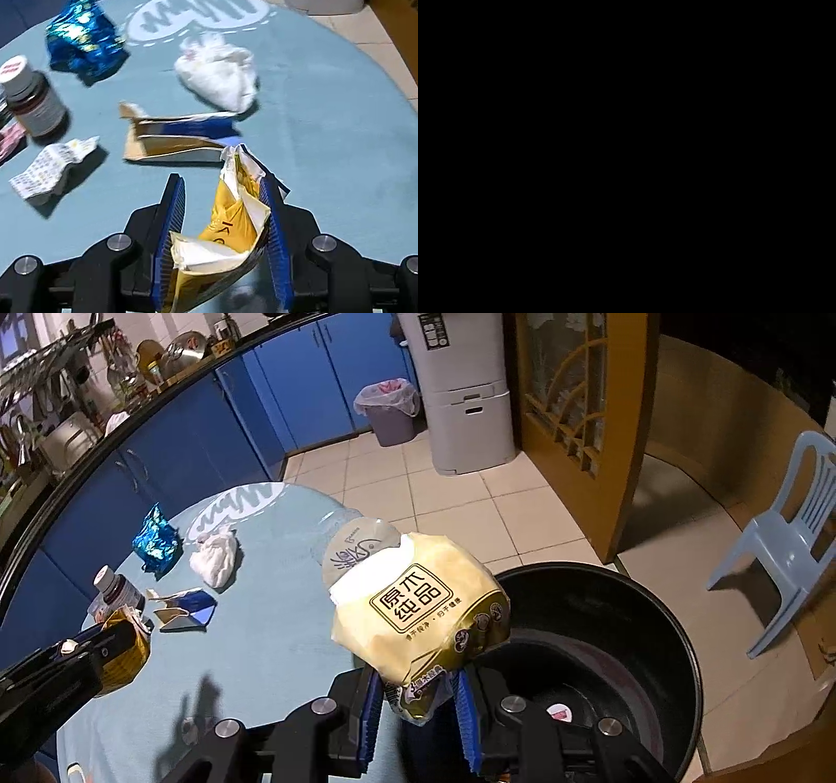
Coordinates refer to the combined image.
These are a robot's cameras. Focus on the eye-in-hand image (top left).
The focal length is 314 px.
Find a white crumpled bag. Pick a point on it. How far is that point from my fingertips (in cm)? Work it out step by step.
Where the fingertips would meet: pixel (222, 193), depth ≈ 13.1 cm
White crumpled bag: pixel (217, 72), depth ≈ 24.2 cm
Forward = object depth - fingertip depth = 24.2 - 13.1 = 11.1 cm
Right of the fingertips ≈ -0.3 cm
Down from the fingertips ≈ -6.6 cm
Straight-line distance = √(forward² + right² + down²) = √(11.1² + (-0.3)² + (-6.6)²) = 12.9 cm
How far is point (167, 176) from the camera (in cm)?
21.9
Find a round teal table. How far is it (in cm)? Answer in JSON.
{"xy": [350, 140], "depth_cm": 22.8}
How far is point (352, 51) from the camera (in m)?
0.286
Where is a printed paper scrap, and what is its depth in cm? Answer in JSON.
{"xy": [52, 174], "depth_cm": 20.4}
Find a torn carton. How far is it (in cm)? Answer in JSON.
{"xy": [173, 134], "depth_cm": 21.0}
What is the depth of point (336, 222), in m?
0.190
